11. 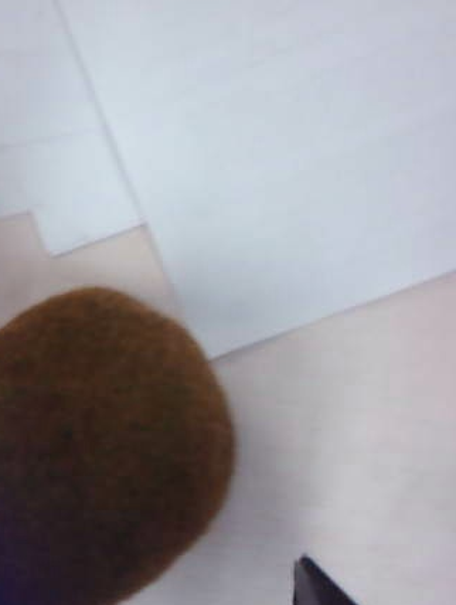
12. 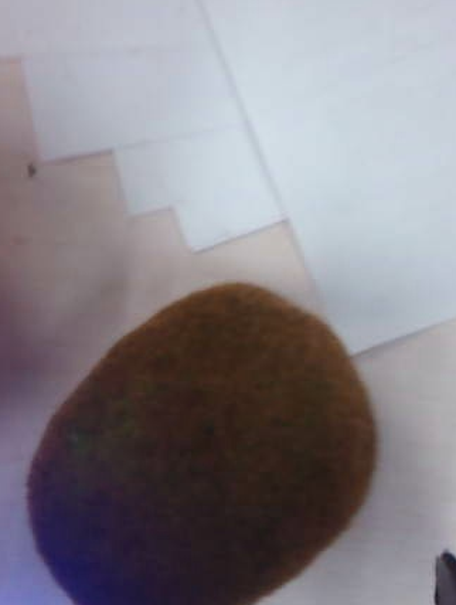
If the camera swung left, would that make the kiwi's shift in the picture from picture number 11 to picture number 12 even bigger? Yes
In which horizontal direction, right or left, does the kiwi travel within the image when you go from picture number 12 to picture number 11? Left
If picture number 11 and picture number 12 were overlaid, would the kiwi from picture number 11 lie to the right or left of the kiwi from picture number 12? Left
